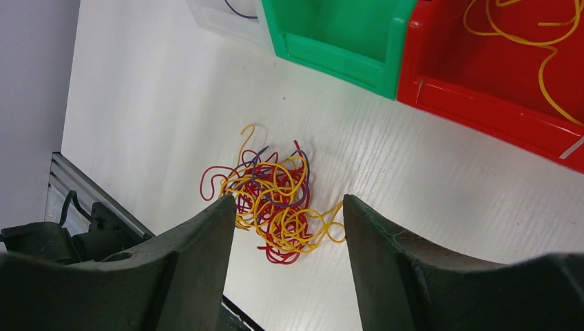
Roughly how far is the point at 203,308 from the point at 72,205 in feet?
2.035

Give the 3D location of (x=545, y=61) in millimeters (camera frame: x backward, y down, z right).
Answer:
(-194, -69, 168)

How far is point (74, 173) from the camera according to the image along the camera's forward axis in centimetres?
57.9

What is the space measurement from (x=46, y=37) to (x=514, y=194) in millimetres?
756

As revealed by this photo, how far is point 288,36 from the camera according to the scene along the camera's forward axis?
252mm

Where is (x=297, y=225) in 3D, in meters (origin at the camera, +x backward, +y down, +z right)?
(-0.265, 0.052, 0.007)

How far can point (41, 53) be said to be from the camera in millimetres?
559

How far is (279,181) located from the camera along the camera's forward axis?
29.4cm

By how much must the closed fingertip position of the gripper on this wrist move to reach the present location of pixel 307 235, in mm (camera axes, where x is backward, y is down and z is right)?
(-126, 47, 17)

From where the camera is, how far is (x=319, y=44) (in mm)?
238

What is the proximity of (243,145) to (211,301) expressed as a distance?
0.248 meters

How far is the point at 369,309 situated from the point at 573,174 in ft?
0.614

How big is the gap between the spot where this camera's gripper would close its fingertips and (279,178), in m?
0.150

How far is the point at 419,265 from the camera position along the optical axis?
2.50 inches

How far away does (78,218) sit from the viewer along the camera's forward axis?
56.6cm

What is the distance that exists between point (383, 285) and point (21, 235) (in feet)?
1.466

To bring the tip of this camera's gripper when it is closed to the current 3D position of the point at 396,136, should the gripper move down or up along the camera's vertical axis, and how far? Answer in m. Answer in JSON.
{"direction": "up", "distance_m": 0.043}

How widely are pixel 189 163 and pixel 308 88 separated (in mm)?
198

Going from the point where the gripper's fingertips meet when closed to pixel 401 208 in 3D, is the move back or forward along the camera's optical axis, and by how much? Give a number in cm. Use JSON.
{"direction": "forward", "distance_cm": 10.2}

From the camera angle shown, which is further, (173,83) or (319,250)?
(173,83)

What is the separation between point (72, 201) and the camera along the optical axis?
0.569m

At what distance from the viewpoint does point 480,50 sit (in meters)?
0.214

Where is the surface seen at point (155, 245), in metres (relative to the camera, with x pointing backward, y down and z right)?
(-0.085, 0.023, -0.039)

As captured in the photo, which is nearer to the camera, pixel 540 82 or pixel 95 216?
pixel 540 82

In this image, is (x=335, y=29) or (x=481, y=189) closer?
(x=481, y=189)

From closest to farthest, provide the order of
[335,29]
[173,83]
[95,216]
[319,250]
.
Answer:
[335,29], [319,250], [173,83], [95,216]

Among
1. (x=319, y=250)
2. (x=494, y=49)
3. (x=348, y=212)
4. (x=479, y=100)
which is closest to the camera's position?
(x=348, y=212)
